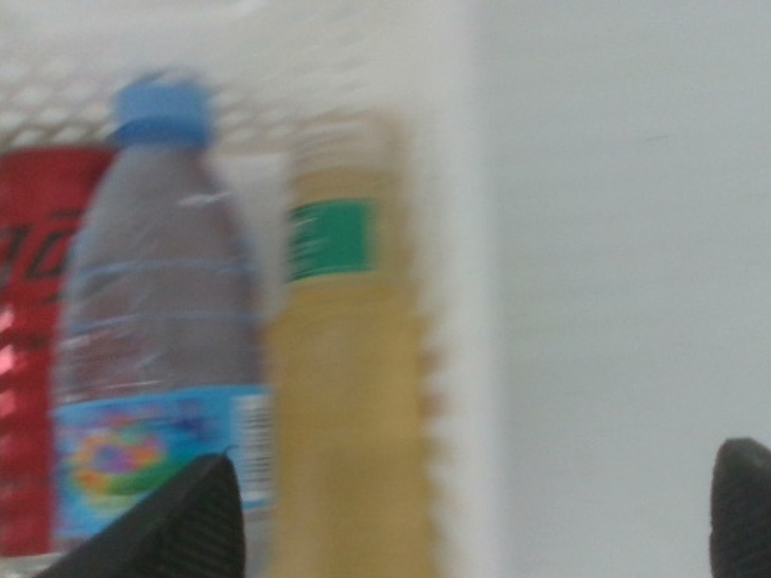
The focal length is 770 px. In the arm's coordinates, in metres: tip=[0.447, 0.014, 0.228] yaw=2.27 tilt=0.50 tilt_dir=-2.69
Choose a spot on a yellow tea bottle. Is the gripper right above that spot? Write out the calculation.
Yellow tea bottle: at (351, 391)
Going straight down, the gripper lands at: (412, 450)
Offset right in the picture ≈ -0.020 m
Offset up in the picture ≈ 0.021 m
Picture right, in the arm's axes = (cos(yaw), sin(yaw)) = (cos(2.27), sin(2.27)) = (-0.644, 0.765)
Picture up, in the arm's axes = (-sin(yaw), cos(yaw)) = (-0.765, -0.644)
Move = offset right · picture right + offset up · picture up = -0.020 · (-0.644, 0.765) + 0.021 · (-0.765, -0.644) = (-0.003, -0.029) m
Target = tip + move = (0.447, 0.014) + (-0.003, -0.029) = (0.444, -0.015) m
Length of the move = √((-0.003)² + (-0.029)²) = 0.029 m
Lined up (within 0.02 m)? 0.029 ≥ 0.02, so no
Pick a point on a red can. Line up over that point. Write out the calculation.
Red can: at (26, 342)
Going straight down, the gripper lands at: (412, 450)
Offset right in the picture ≈ -0.139 m
Offset up in the picture ≈ 0.043 m
Picture right, in the arm's axes = (cos(yaw), sin(yaw)) = (cos(2.27), sin(2.27)) = (-0.644, 0.765)
Picture up, in the arm's axes = (-sin(yaw), cos(yaw)) = (-0.765, -0.644)
Move = offset right · picture right + offset up · picture up = -0.139 · (-0.644, 0.765) + 0.043 · (-0.765, -0.644) = (0.057, -0.134) m
Target = tip + move = (0.447, 0.014) + (0.057, -0.134) = (0.504, -0.120) m
Length of the move = √(0.057² + (-0.134)²) = 0.146 m
Lined up before moving (within 0.02 m)? 0.146 ≥ 0.02, so no
